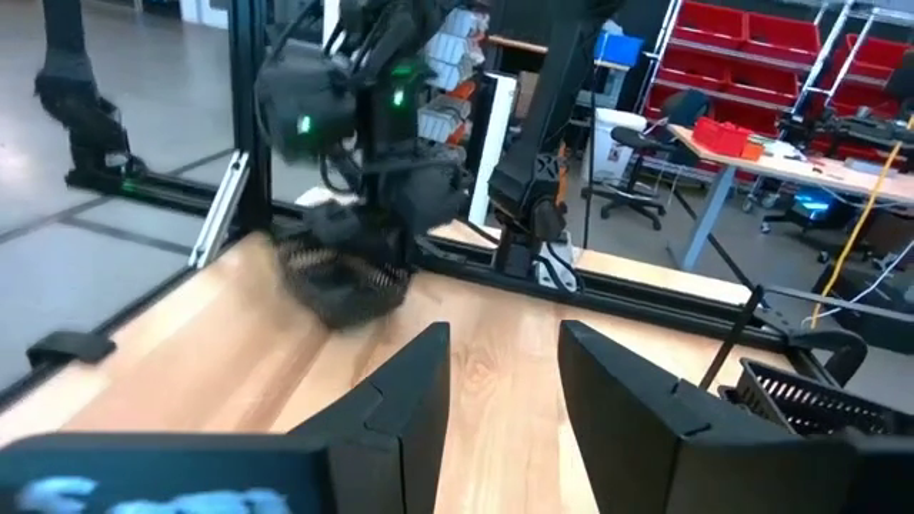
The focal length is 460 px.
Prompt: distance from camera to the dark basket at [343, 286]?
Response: Approximately 48.0 centimeters

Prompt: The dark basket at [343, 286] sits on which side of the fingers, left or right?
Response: Left

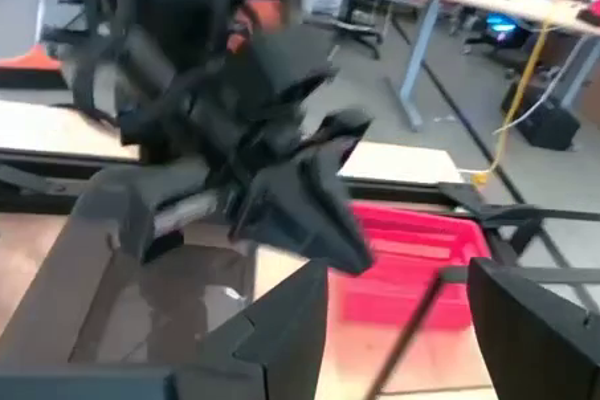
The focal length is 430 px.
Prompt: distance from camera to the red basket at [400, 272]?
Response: Approximately 44.2 centimeters

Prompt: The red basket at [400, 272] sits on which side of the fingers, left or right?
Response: Right

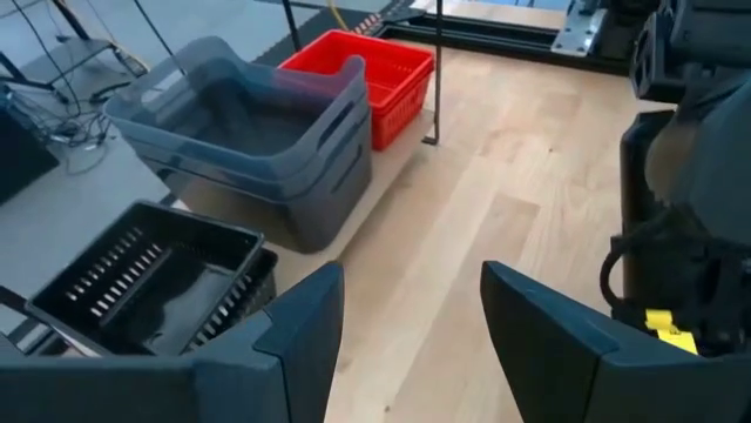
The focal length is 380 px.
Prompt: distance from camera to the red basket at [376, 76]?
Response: Approximately 47.4 centimeters

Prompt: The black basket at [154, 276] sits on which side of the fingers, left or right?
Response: Left

